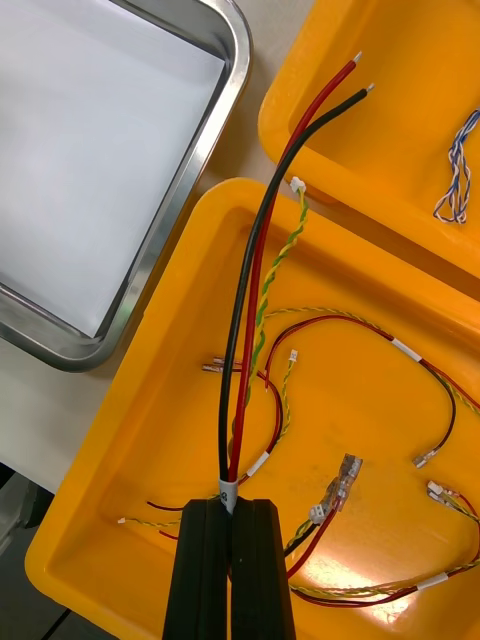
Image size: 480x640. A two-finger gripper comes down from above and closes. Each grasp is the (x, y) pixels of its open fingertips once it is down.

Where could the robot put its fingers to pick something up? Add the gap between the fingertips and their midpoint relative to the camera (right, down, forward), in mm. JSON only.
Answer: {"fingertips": [[423, 506], [451, 473]], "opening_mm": 33, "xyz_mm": [150, 124, 283]}

